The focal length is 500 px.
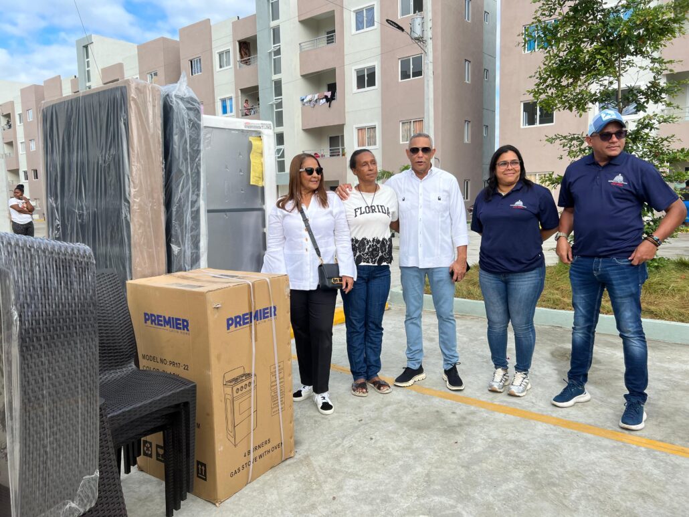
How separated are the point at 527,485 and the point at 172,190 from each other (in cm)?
310

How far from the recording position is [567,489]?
2438 millimetres

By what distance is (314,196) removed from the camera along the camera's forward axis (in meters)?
3.40

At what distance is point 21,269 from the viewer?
125 centimetres

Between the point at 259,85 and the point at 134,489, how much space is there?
2709 centimetres

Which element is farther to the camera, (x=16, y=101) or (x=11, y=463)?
(x=16, y=101)

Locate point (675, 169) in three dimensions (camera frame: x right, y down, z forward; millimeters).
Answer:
(4593, -1235, 6914)

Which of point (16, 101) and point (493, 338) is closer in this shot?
point (493, 338)

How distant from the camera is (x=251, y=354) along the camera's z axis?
253 centimetres

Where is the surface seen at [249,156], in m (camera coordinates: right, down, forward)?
(-0.97, -1.04, 5.07)

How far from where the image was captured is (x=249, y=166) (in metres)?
5.07

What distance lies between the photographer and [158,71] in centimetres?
3247

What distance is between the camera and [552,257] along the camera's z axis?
1048 centimetres

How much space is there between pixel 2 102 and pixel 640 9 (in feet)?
191

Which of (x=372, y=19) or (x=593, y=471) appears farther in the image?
(x=372, y=19)

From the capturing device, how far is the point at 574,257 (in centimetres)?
336

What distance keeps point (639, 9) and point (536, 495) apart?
637 cm

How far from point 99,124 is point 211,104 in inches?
1116

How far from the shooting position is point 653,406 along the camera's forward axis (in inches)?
132

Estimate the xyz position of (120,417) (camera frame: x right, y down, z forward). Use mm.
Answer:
(-889, 633, 1979)

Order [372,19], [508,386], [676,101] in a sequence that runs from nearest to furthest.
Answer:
1. [508,386]
2. [676,101]
3. [372,19]

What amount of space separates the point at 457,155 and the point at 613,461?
68.9ft

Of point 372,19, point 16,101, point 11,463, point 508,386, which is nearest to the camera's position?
point 11,463
